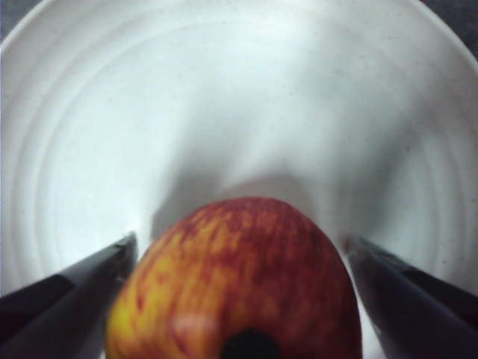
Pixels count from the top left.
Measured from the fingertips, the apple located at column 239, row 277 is 5.6 cm away.
